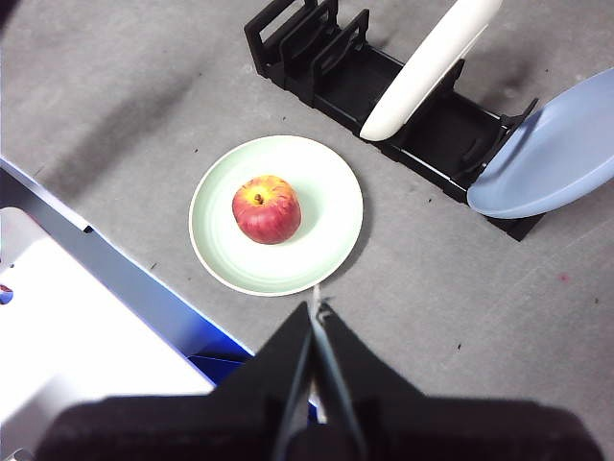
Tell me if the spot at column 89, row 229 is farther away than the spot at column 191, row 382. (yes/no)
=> Yes
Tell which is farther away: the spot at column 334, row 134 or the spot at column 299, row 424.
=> The spot at column 334, row 134
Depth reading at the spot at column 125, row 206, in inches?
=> 21.0 inches
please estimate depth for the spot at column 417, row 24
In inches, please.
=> 23.8 inches
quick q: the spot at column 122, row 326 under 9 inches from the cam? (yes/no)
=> No
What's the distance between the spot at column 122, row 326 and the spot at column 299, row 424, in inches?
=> 17.2 inches
